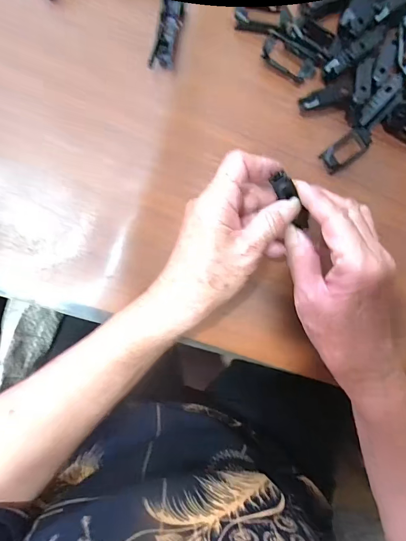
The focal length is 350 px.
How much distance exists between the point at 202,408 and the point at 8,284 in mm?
240

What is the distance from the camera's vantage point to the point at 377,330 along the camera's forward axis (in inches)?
8.97

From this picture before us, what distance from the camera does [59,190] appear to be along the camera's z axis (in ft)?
0.936

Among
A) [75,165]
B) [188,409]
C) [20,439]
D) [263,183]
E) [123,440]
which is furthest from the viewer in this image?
[188,409]

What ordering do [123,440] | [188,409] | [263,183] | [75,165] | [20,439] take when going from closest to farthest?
[20,439]
[263,183]
[75,165]
[123,440]
[188,409]

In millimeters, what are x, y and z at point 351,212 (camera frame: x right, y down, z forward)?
(102, -40, 239)

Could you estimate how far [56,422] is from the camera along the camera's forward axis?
0.744 ft

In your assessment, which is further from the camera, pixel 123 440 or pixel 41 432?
pixel 123 440

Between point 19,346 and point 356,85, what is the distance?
415 millimetres

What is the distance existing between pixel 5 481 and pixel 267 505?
0.665 feet

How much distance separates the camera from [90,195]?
0.947 feet

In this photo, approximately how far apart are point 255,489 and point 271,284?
17.8 centimetres

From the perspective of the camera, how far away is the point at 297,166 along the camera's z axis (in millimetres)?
314

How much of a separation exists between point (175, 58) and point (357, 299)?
0.798 ft

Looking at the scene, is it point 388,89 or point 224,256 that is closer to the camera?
point 224,256

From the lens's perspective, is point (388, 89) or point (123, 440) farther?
point (123, 440)

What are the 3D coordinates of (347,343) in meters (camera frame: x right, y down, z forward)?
(0.096, 0.048, 0.229)

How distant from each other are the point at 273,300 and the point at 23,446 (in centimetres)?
22.0

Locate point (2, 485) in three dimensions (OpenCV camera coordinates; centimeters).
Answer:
(-12.7, 13.7, 22.0)

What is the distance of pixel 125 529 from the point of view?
9.10 inches

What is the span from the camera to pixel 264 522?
0.886 ft

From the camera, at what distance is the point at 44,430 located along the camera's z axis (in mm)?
225

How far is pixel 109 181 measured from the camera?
0.290m
